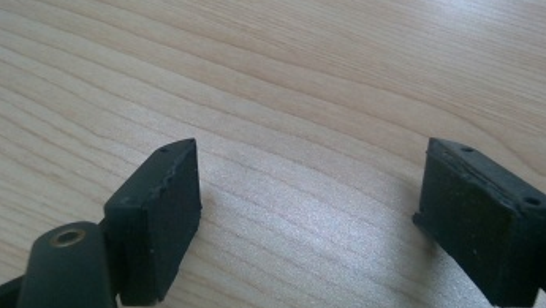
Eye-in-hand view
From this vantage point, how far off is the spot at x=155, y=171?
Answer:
About 8 cm
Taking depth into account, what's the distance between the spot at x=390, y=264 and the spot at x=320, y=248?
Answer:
About 2 cm
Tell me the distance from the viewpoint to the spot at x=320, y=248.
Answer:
About 10 cm
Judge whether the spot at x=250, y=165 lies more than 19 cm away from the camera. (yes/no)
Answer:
No
